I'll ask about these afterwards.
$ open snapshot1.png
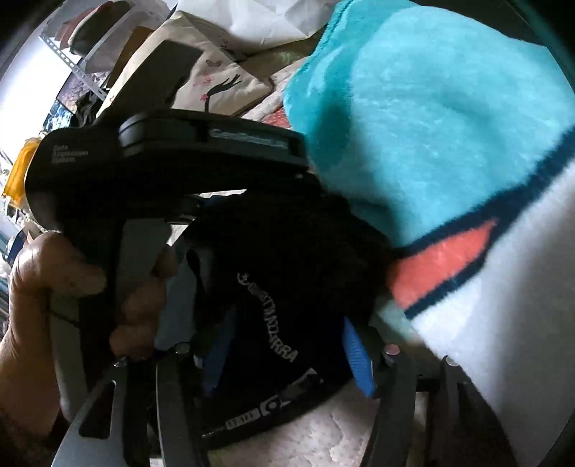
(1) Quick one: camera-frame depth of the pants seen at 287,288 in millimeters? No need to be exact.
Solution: 120mm
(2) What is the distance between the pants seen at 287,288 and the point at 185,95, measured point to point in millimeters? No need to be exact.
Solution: 408mm
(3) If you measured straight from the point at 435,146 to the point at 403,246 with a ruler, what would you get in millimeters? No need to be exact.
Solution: 53mm
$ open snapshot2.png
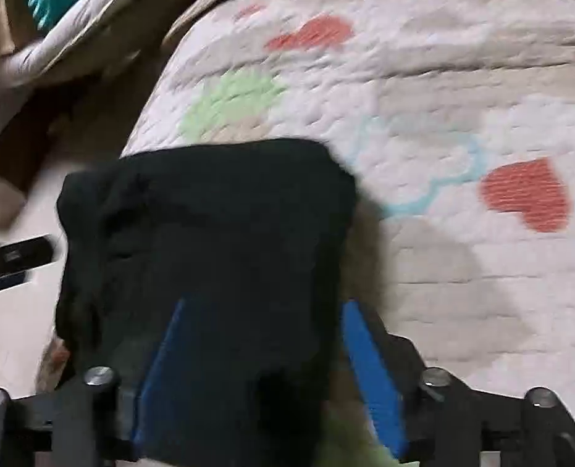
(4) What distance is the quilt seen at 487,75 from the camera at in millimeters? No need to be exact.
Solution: 263mm
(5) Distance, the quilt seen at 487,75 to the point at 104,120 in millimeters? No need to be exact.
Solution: 1173mm
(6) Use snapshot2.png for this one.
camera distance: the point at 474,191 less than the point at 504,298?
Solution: No
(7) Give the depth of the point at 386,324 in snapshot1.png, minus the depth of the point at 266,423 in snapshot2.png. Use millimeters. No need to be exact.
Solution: -32mm
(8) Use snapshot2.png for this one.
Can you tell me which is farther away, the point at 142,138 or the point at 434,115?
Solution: The point at 142,138
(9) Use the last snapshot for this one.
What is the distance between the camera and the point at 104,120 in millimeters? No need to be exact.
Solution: 1111mm
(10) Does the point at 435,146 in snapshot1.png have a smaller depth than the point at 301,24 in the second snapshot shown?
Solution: Yes
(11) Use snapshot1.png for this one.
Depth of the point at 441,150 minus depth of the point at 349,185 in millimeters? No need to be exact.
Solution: -65mm
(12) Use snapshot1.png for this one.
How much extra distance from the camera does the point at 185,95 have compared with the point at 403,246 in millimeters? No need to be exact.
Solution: 211mm
